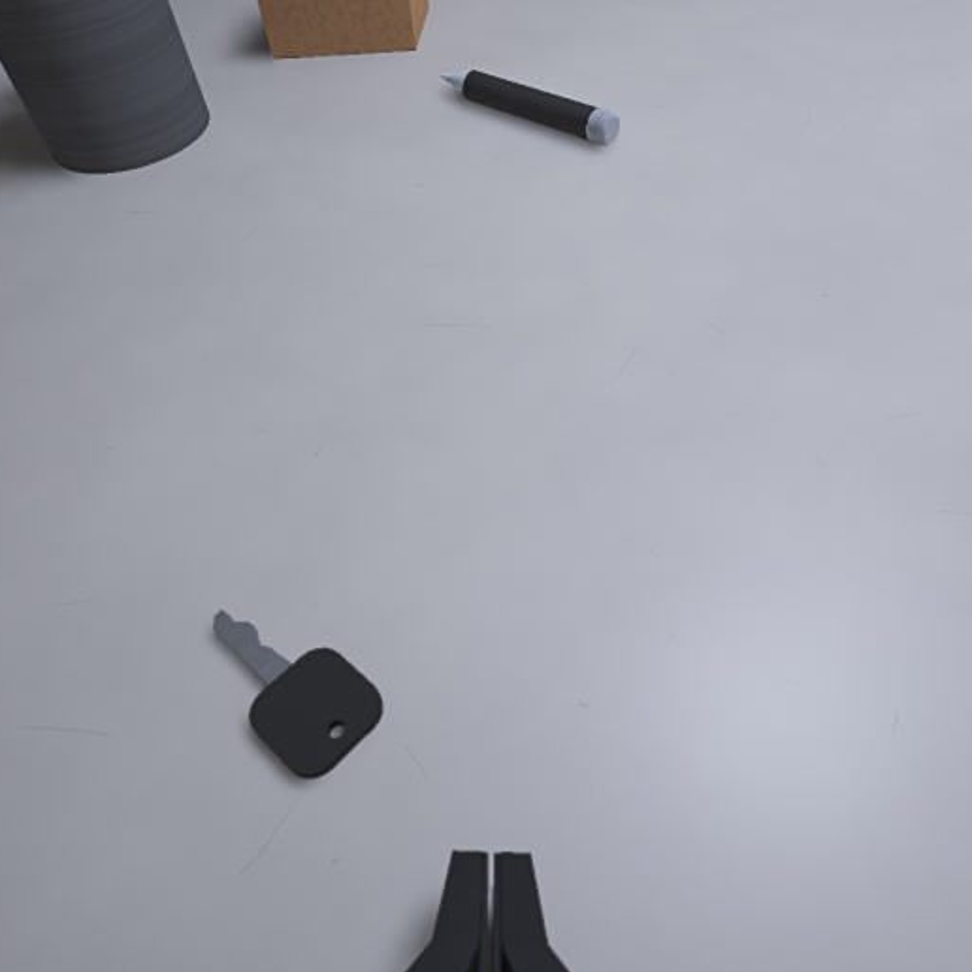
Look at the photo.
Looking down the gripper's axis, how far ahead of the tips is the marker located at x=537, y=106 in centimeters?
24.0
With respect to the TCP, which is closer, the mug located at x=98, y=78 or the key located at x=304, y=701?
key
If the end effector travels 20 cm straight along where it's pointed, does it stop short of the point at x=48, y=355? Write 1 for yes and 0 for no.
0
